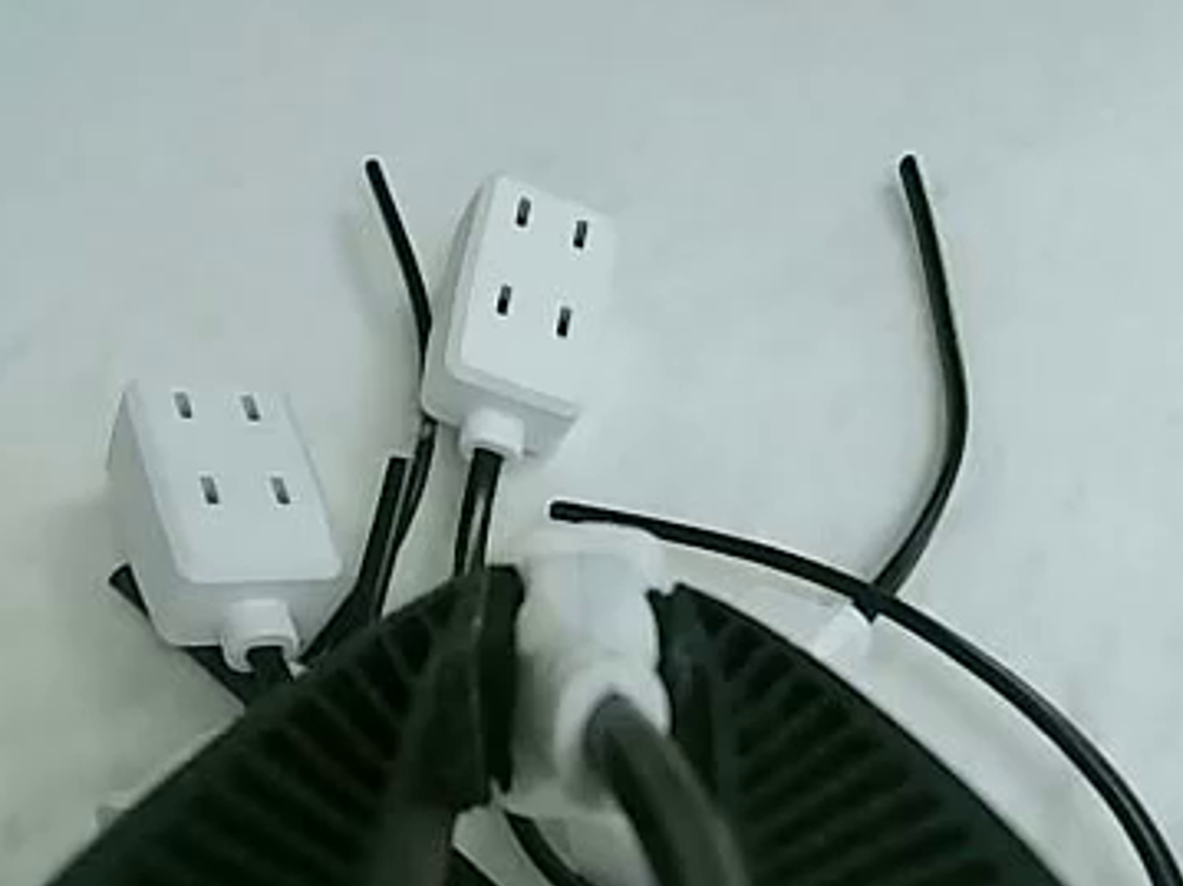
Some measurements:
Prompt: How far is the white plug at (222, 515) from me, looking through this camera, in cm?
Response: 23.5 cm

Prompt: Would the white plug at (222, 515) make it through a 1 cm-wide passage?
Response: no

